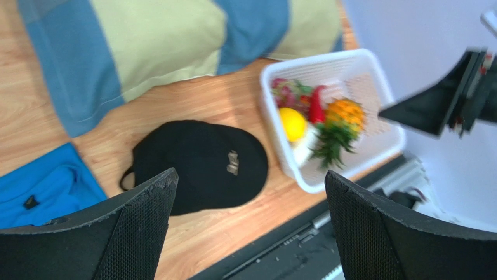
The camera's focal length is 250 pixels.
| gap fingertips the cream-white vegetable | 16.3 inches |
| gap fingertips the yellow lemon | 15.1 inches |
